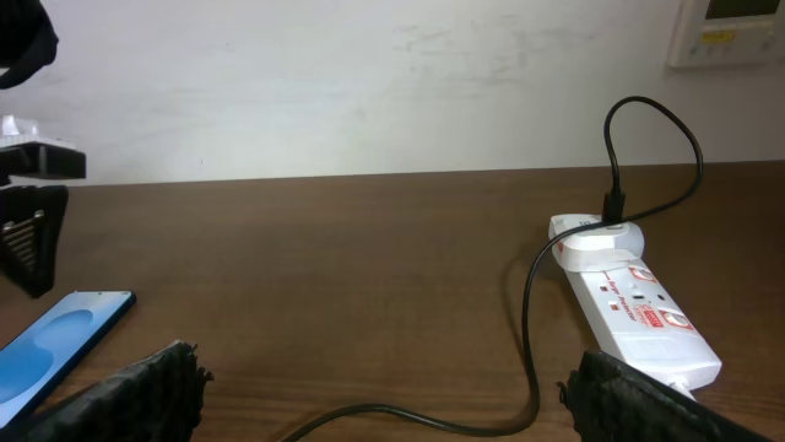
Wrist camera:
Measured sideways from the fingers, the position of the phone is 11.3 in to the left.
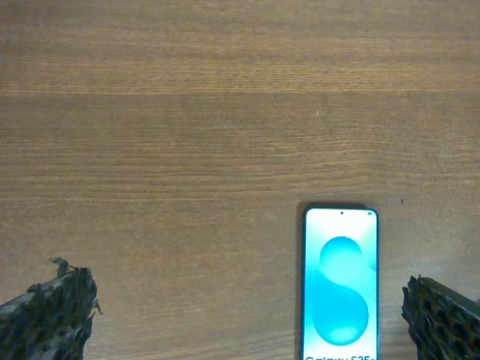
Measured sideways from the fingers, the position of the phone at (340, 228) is 3.3 in to the right.
